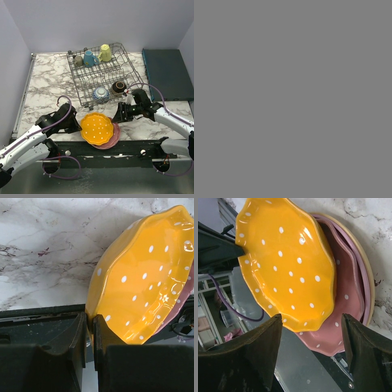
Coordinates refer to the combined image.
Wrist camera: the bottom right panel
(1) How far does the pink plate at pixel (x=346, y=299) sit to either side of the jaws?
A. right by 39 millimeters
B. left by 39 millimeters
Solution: A
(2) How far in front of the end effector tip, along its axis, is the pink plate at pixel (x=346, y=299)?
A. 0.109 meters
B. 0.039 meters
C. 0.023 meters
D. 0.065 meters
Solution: B
